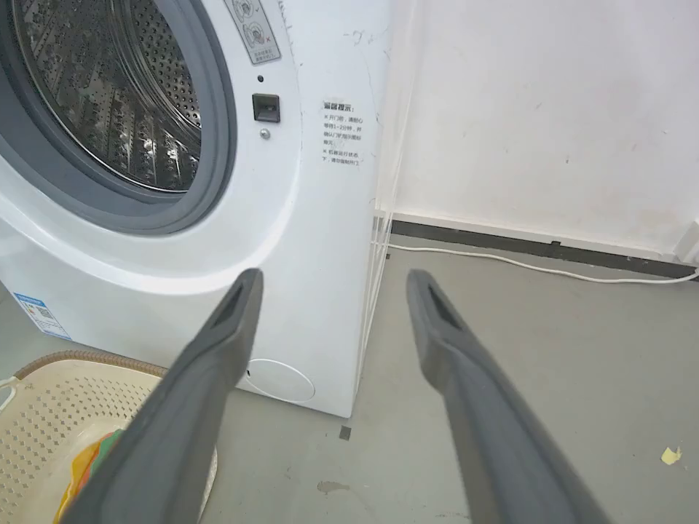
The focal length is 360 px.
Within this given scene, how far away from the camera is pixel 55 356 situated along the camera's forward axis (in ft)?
1.509

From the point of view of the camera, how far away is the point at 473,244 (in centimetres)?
91.7

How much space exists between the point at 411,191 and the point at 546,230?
324mm

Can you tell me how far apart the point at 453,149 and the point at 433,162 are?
5.1cm

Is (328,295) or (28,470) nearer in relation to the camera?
(328,295)

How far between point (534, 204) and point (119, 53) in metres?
0.838

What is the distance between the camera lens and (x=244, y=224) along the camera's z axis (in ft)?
1.221

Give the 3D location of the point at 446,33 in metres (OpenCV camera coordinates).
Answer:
(0.177, -0.418, 0.651)

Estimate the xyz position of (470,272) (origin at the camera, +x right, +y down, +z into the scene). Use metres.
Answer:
(0.285, 0.024, 0.861)

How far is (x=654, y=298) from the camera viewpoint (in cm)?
81.2

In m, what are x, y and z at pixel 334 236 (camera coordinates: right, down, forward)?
(-0.014, -0.024, 0.331)

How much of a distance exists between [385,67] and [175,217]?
27.5 centimetres

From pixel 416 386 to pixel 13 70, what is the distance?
0.731 metres

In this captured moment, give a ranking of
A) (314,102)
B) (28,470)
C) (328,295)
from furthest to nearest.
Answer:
(28,470), (328,295), (314,102)

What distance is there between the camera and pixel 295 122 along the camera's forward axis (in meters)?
0.288

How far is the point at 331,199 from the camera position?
1.004ft

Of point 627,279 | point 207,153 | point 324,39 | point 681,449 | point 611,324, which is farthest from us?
point 627,279

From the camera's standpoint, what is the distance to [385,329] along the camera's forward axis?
72.9cm

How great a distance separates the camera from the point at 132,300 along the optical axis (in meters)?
0.480

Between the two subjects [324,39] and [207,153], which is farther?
[207,153]

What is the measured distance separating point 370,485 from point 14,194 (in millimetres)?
629

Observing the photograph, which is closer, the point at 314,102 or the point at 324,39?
the point at 324,39

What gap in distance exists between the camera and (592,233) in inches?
32.84
